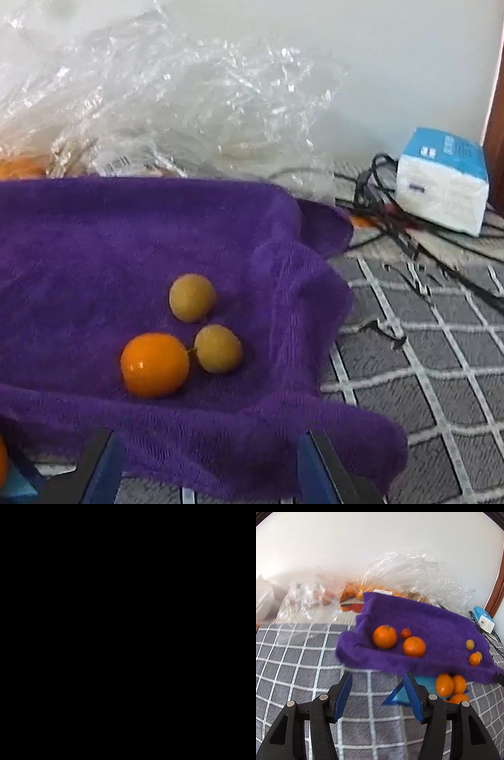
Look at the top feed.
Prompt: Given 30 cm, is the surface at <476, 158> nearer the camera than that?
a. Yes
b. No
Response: b

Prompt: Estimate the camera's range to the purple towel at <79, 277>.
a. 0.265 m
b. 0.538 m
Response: a

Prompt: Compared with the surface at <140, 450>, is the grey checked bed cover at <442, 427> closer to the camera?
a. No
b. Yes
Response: a

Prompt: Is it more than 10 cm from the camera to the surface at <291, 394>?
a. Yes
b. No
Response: a

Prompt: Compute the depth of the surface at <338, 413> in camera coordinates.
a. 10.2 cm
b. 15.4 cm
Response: b

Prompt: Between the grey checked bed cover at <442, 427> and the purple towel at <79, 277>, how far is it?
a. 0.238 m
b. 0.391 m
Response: a

